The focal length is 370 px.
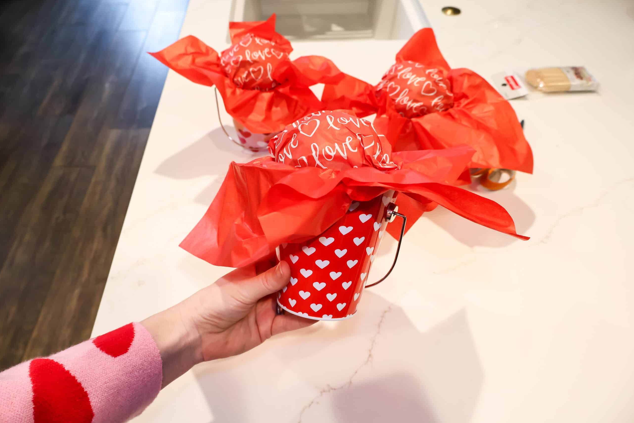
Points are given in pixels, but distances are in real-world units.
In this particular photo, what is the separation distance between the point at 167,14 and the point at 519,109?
1.93 m

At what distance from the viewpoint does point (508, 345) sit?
48cm

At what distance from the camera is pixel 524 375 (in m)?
0.46

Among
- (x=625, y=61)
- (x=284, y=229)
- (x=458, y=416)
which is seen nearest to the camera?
(x=284, y=229)

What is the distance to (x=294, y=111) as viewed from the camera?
1.99 feet

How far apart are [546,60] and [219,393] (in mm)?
982

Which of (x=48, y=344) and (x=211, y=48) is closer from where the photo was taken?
(x=211, y=48)

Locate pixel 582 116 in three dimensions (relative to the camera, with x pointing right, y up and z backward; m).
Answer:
(0.55, 0.20, -0.77)

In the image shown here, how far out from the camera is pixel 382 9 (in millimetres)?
1148

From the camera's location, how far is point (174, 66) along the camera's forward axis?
58 cm

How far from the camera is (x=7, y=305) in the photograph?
3.54ft

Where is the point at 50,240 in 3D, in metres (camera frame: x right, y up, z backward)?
(-0.86, -0.09, -1.20)

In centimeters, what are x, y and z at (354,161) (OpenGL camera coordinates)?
(4, 5, -35)

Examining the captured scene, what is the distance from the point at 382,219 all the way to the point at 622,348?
0.37m

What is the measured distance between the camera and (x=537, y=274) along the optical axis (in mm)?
547

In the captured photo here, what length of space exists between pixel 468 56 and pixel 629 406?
2.47ft

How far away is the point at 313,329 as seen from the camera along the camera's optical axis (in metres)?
0.50

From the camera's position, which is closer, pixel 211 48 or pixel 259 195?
pixel 259 195

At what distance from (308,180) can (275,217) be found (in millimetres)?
49

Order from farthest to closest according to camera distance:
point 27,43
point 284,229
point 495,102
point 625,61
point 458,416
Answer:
point 27,43, point 625,61, point 495,102, point 458,416, point 284,229

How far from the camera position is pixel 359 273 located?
405 mm

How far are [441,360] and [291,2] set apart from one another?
118 centimetres

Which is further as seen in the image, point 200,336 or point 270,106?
point 270,106
